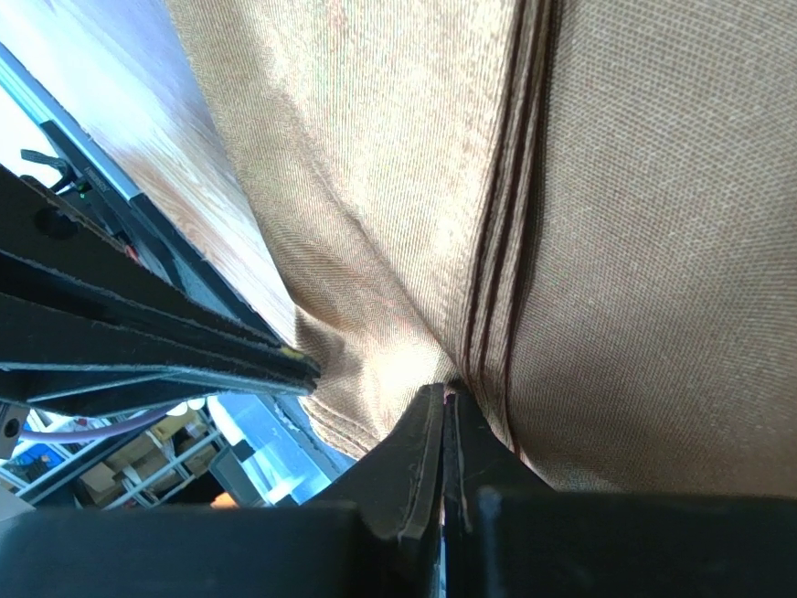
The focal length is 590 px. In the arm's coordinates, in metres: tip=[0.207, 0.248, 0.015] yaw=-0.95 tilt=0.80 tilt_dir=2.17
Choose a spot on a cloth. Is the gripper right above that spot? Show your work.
Cloth: at (661, 211)
Going straight down, the gripper lands at: (443, 394)
Offset right in the picture ~ 0.037 m
Offset up in the picture ~ 0.078 m
Picture right, in the arm's axes = (cos(yaw), sin(yaw)) = (cos(-0.95), sin(-0.95)) = (0.582, -0.813)
Picture up, in the arm's axes = (-sin(yaw), cos(yaw)) = (0.813, 0.582)
Move = offset right * picture right + offset up * picture up = 0.037 * (0.582, -0.813) + 0.078 * (0.813, 0.582) = (0.085, 0.015) m
Goal = tip + move = (0.207, 0.248) + (0.085, 0.015) = (0.292, 0.263) m
Length of the move = sqrt(0.085**2 + 0.015**2) = 0.086 m
Lined up (within 0.02 m)? 0.086 >= 0.02, so no
